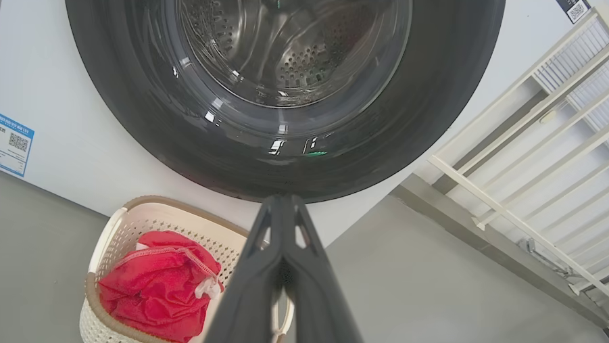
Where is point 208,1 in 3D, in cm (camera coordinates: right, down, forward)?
(-12.2, -21.8, 40.1)

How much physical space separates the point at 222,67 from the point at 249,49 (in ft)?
0.153

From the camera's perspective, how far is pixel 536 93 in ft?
4.786

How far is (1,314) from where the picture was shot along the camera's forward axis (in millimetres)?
399

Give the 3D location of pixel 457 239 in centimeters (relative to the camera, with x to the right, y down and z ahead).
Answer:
(75.3, 33.0, 169.6)

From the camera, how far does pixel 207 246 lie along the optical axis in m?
0.581

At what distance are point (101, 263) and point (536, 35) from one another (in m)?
0.610

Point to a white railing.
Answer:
(593,153)

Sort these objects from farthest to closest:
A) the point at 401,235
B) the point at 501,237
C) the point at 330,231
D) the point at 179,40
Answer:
the point at 501,237 > the point at 401,235 > the point at 330,231 > the point at 179,40

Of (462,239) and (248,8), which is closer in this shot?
(248,8)

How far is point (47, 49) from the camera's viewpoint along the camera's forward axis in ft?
1.257

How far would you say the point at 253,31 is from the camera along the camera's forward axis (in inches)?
16.88

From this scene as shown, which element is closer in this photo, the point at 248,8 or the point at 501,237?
the point at 248,8

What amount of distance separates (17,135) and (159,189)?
223mm

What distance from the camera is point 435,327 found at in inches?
40.19

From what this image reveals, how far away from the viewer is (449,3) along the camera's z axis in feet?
1.169

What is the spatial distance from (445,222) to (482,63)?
1427 millimetres

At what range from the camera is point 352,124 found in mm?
453
